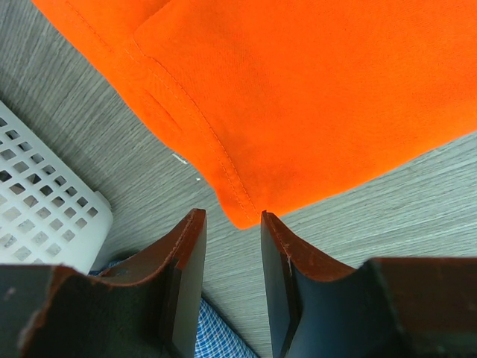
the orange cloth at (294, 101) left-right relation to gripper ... right
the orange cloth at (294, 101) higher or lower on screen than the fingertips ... higher
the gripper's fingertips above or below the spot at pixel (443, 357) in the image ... above
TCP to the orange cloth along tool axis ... 34 mm
